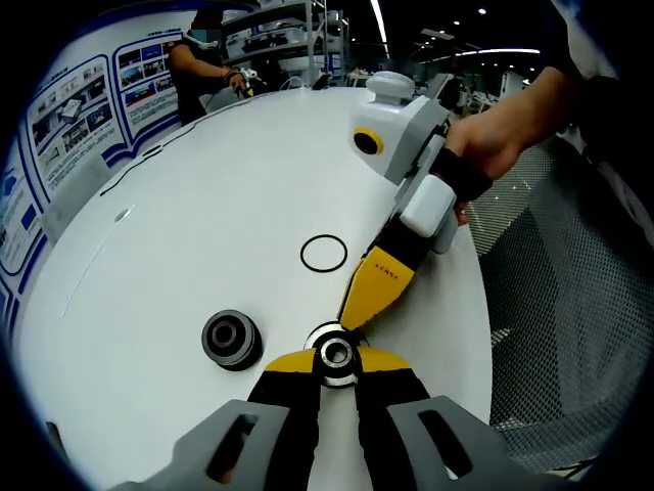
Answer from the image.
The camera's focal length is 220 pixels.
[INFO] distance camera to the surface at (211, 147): 443 millimetres
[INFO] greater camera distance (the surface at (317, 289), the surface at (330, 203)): The surface at (330, 203)
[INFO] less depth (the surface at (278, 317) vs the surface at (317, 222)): The surface at (278, 317)
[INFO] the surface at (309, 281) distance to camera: 179 millimetres
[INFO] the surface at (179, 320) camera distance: 152 millimetres
